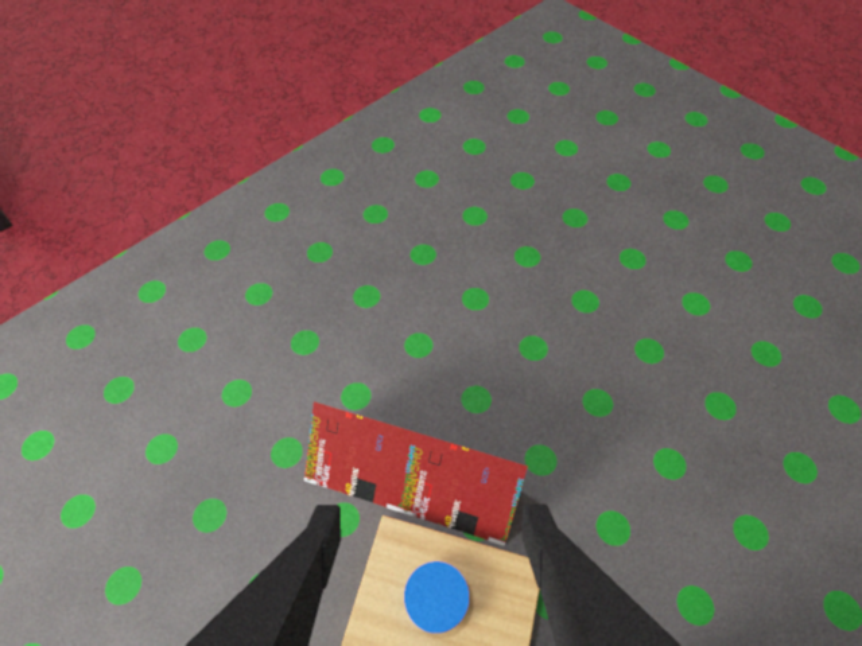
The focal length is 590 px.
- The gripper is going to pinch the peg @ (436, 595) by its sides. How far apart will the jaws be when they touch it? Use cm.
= 3.1
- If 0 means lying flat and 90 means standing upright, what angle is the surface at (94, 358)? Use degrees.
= 0
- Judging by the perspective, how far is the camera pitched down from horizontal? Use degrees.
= 59
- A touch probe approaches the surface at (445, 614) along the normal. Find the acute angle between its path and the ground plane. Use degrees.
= 90
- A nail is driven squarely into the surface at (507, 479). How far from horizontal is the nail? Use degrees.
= 37
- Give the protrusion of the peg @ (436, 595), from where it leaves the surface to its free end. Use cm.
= 0.7
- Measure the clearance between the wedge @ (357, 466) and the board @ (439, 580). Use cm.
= 0.4
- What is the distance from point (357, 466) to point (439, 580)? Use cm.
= 7.2
